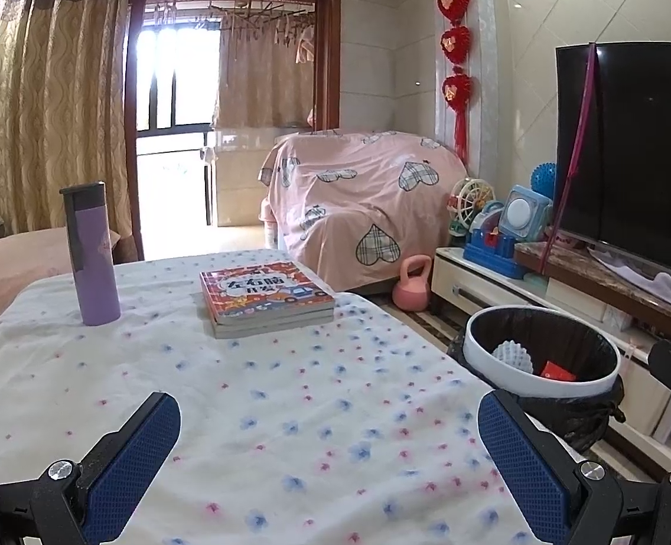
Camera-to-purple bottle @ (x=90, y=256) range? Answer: 40 cm.
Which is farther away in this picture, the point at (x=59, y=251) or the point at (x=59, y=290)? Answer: The point at (x=59, y=251).
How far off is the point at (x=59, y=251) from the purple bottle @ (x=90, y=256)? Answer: 132 cm.
